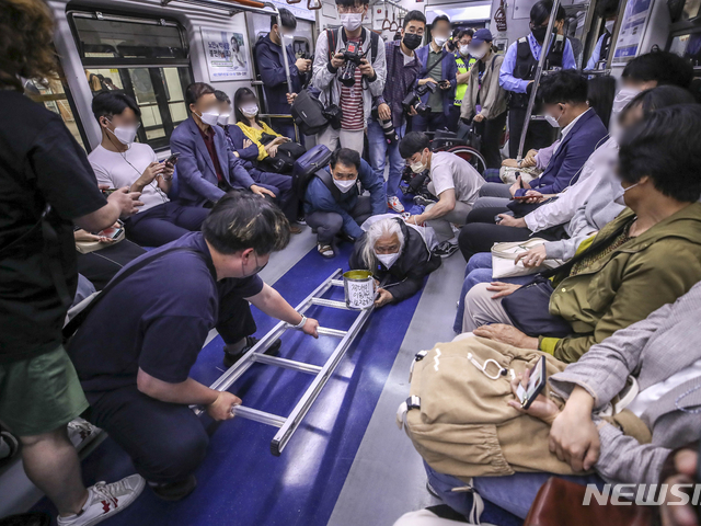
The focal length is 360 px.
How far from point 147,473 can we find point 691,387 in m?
1.97

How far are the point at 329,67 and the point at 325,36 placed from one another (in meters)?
0.33

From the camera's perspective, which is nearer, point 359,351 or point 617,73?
point 359,351

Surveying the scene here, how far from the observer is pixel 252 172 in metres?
4.57

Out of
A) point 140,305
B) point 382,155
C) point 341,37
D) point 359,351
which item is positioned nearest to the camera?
point 140,305

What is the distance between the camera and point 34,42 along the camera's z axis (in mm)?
1231

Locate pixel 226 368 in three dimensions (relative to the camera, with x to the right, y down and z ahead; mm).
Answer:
(-841, 715, 2420)

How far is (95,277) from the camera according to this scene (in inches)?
95.0

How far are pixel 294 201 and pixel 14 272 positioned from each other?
3.18m

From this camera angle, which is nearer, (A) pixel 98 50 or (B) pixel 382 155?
(A) pixel 98 50

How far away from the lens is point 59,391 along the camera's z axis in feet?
4.44

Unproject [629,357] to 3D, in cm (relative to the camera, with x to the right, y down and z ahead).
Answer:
(93, 32, 118)

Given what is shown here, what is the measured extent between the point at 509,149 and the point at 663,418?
16.1ft

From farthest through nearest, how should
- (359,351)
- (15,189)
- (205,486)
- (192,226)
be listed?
(192,226) → (359,351) → (205,486) → (15,189)

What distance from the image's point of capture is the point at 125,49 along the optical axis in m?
3.74

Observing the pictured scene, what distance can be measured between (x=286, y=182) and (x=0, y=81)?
342 centimetres

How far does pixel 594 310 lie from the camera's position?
1476 millimetres

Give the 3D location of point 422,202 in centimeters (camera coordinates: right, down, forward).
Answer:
(102, -86, 502)

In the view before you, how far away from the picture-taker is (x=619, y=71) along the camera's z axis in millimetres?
3509

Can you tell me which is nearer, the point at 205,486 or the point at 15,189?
the point at 15,189

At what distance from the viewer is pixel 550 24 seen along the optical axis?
11.5 ft

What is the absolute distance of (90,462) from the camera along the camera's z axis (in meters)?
1.83

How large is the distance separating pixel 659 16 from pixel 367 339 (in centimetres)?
361
